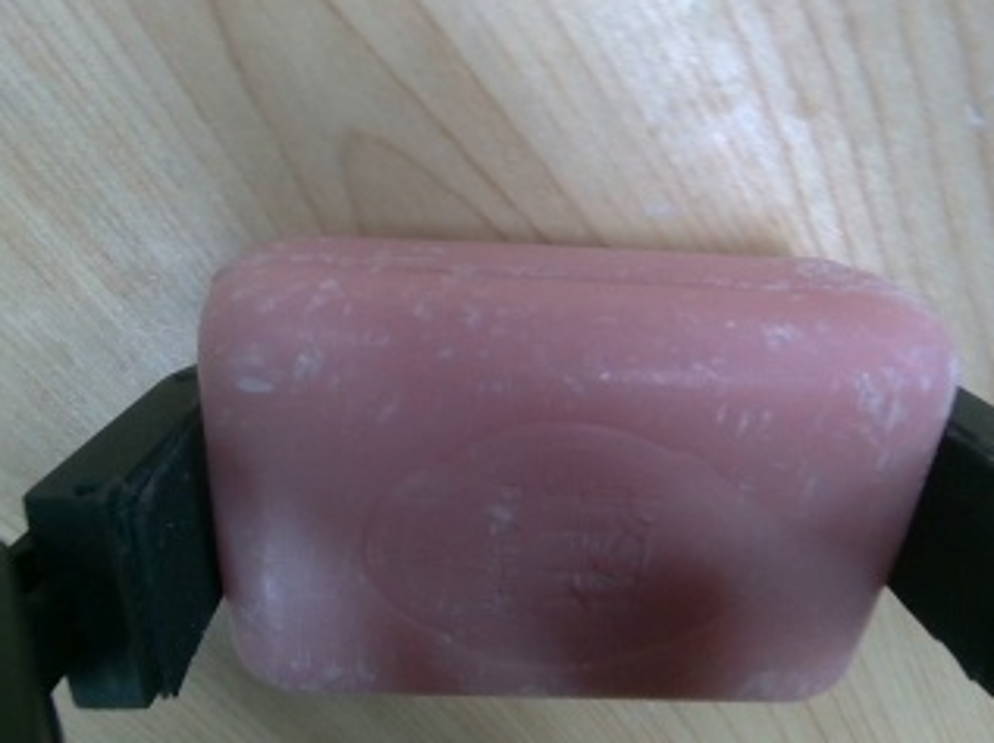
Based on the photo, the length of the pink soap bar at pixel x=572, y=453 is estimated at 2.8 in.
